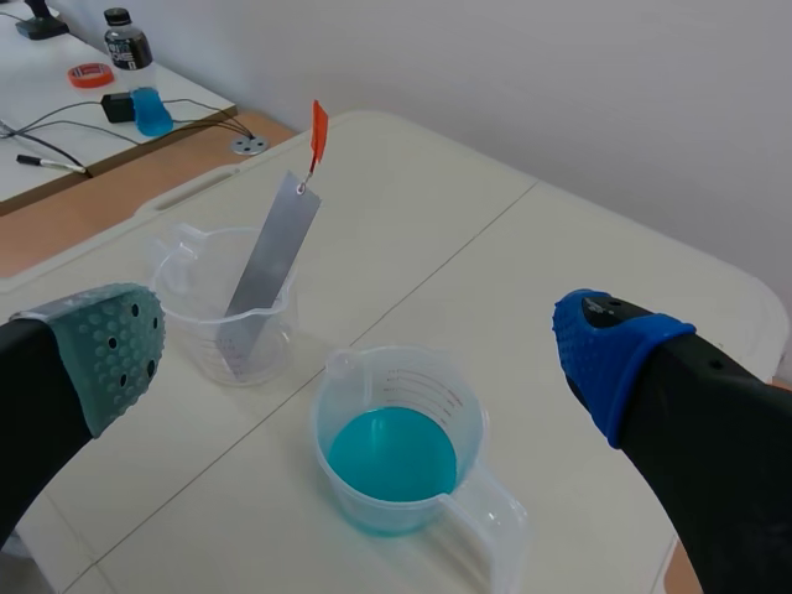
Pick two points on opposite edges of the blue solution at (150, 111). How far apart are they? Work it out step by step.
Actual size ≈ 6.2 cm
Edges: (135, 119), (163, 105)
Size in the image = √((163 − 135)² + (119 − 105)²) = 31 px
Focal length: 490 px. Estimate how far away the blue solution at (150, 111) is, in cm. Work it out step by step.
Depth = focal length × actual size / size in the image = 490 × 6.2 / 31 = 98.0 cm
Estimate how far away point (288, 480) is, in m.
0.315
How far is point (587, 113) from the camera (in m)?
0.627
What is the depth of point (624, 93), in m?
0.585
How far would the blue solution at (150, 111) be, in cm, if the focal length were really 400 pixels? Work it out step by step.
Depth = focal length × actual size / size in the image = 400 × 6.2 / 31 = 80.0 cm
